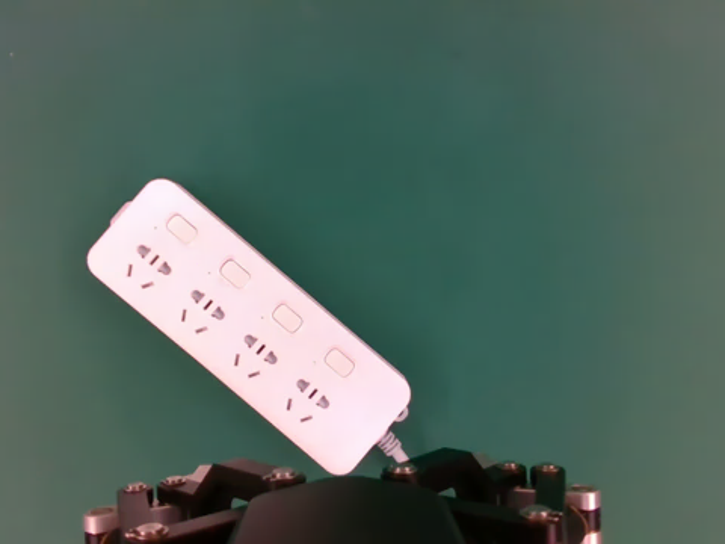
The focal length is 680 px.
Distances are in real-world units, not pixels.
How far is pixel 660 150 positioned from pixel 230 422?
334 millimetres

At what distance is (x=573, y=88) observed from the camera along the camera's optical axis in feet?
1.481

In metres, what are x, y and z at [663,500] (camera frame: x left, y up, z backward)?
(-0.200, -0.152, -0.457)

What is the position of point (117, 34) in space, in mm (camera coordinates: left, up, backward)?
(157, 152, -438)

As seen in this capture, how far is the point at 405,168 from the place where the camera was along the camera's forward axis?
1.468ft

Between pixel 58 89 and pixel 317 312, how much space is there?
8.64 inches

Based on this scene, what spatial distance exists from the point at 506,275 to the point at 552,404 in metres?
0.090

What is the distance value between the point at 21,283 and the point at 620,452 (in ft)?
1.333

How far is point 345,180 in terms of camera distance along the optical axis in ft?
1.463

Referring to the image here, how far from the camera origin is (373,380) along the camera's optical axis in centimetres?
42.1

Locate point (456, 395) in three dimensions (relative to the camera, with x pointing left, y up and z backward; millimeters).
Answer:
(-62, -81, -450)

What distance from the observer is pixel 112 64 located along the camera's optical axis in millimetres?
438

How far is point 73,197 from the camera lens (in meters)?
0.438

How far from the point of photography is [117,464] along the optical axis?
1.450 feet

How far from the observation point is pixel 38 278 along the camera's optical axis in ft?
1.437

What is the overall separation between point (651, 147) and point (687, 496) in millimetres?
232

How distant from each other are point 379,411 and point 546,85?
0.776 ft

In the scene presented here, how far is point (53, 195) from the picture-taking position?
0.438 metres
